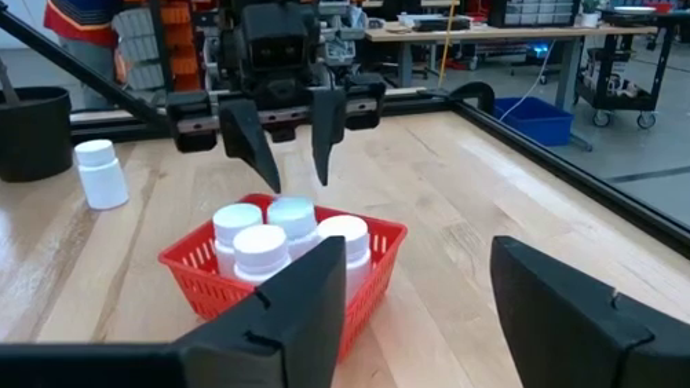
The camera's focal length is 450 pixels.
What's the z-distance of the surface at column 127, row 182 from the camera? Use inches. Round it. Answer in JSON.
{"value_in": 22}
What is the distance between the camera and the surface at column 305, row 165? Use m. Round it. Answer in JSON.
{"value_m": 0.60}
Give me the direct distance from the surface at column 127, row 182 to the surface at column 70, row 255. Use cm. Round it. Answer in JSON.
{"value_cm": 15}
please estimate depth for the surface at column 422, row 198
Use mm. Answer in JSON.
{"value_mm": 501}
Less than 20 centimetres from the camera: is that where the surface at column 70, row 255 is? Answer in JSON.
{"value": false}
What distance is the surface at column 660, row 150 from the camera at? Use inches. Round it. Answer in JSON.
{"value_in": 105}
